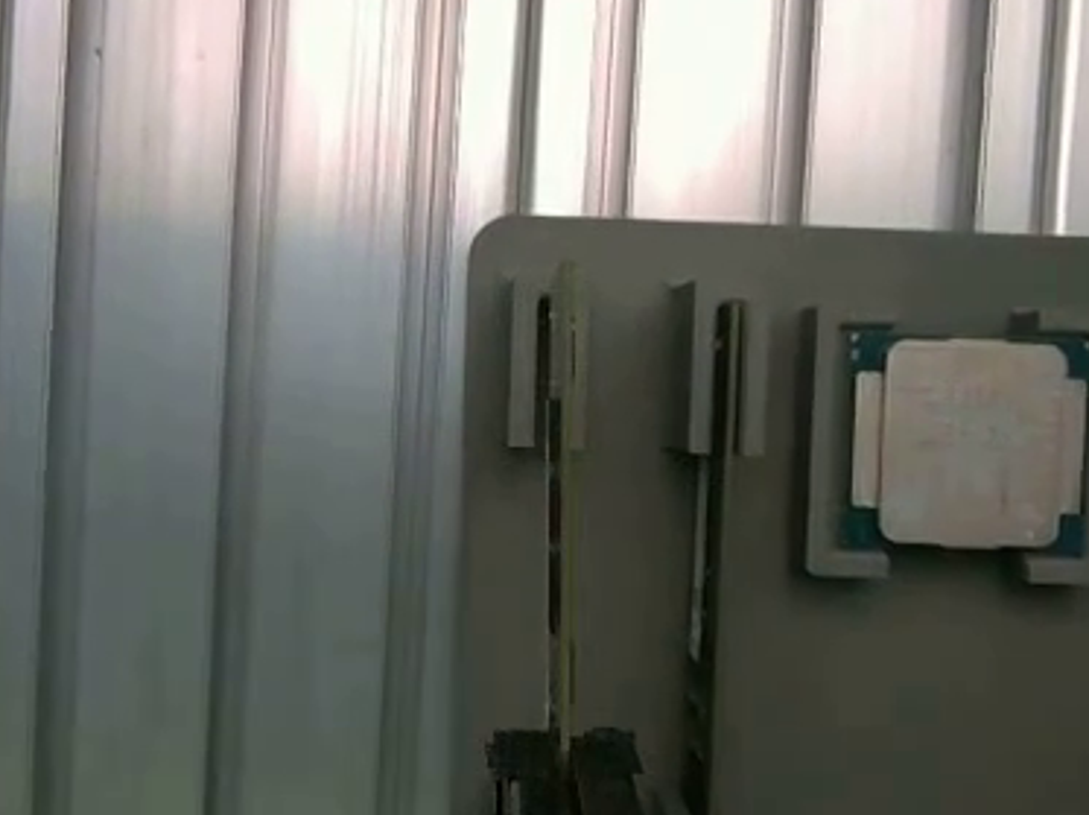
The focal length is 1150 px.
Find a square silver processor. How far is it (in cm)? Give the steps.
Pixel: (970, 427)
Endpoints: (856, 444), (1084, 444)
Apparent span = 1084 − 856 = 228 px
Physical span ≈ 4.8 cm
Distance = focal length × physical span ÷ apparent span = 1150 × 4.8 ÷ 228 = 24.2 cm
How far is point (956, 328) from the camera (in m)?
0.250
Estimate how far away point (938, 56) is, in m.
0.258
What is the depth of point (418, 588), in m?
0.260
